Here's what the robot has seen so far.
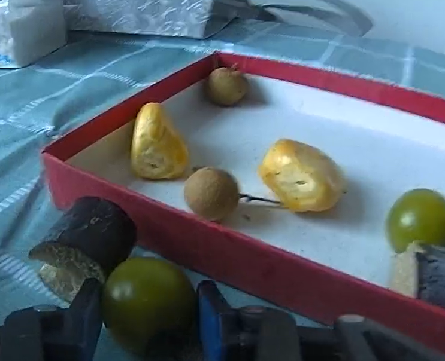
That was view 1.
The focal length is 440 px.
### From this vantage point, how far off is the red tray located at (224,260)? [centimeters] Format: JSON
{"value_cm": 17.3}

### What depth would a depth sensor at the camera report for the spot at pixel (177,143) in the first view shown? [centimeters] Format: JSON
{"value_cm": 24.2}

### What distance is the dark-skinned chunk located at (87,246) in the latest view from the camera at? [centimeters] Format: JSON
{"value_cm": 16.0}

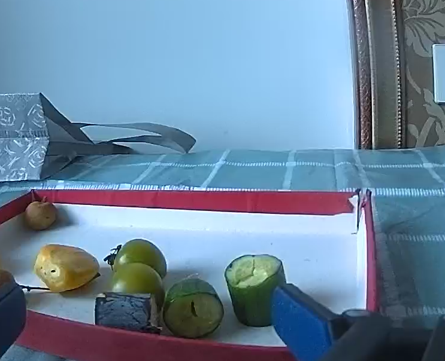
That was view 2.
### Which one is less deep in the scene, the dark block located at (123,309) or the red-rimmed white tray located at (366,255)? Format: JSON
{"value": "dark block"}

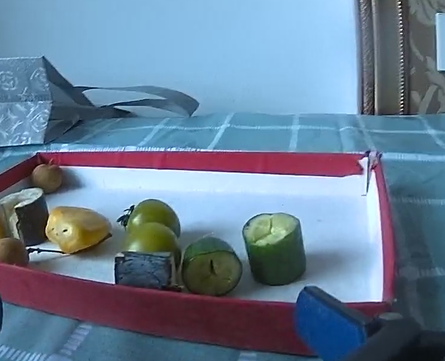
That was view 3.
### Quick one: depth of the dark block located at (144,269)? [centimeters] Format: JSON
{"value_cm": 22.0}

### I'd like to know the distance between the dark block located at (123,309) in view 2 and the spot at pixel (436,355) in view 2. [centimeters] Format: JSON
{"value_cm": 17.4}

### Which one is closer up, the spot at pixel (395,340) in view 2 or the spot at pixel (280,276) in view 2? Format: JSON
{"value": "spot at pixel (395,340) in view 2"}

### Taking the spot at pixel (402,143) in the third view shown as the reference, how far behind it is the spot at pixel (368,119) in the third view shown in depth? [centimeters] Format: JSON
{"value_cm": 10.9}

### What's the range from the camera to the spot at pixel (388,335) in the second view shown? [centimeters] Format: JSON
{"value_cm": 8.5}

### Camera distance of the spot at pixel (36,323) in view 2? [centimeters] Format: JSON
{"value_cm": 21.6}

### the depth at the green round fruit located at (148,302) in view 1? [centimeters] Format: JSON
{"value_cm": 12.1}

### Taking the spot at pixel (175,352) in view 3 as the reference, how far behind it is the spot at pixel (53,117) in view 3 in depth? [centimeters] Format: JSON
{"value_cm": 34.5}

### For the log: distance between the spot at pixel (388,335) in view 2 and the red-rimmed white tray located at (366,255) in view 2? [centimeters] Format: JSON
{"value_cm": 18.7}

